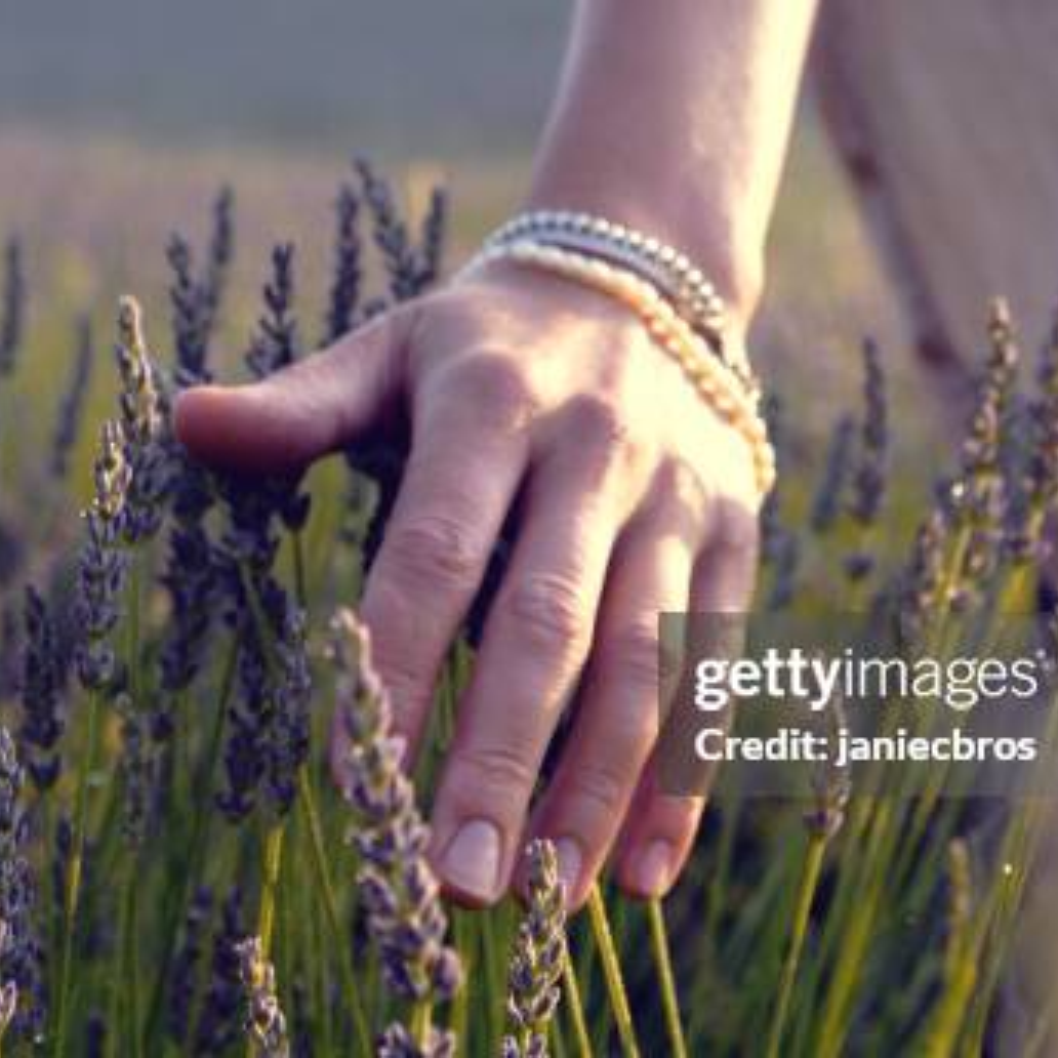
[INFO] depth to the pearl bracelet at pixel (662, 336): 0.671 m
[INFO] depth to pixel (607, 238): 0.681 m
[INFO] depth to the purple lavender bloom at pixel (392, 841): 0.463 m
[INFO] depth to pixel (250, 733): 0.618 m
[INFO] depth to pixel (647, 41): 0.689 m
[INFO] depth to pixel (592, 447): 0.625 m
